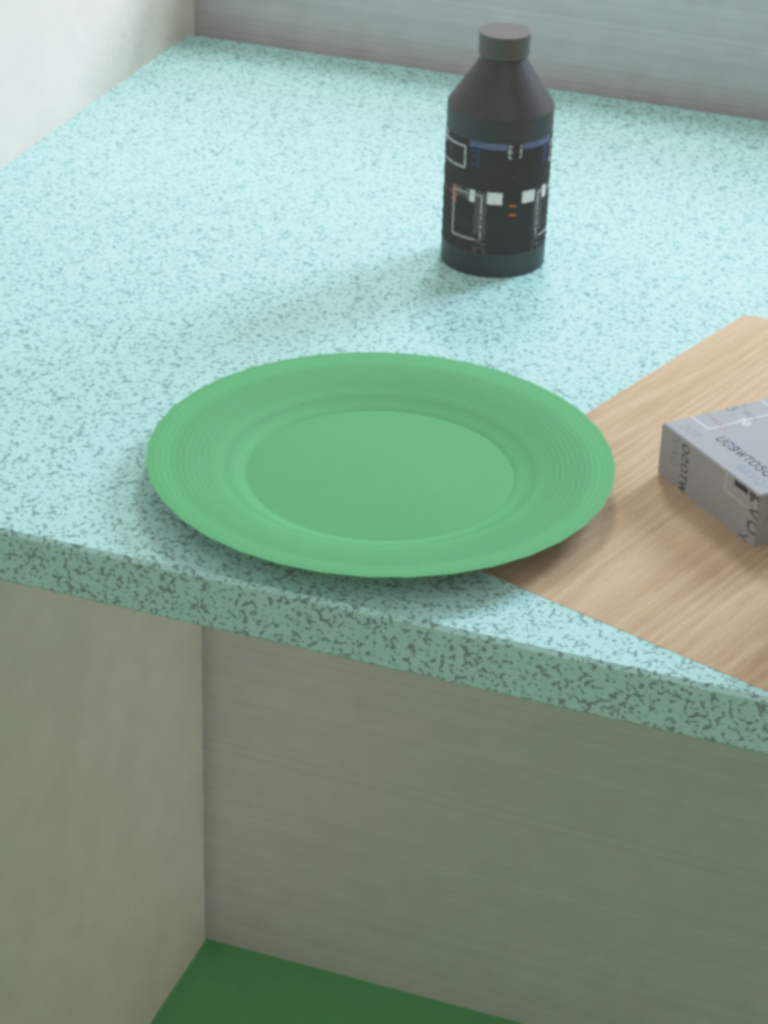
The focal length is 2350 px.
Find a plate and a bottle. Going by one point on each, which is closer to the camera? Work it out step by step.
Plate: at (380, 464), depth ~ 118.1 cm
Bottle: at (497, 160), depth ~ 135.5 cm
Depths: 118.1 < 135.5
Closer to the camera: plate
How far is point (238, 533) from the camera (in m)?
1.101
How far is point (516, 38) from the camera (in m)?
1.338
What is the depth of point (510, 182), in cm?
136.2
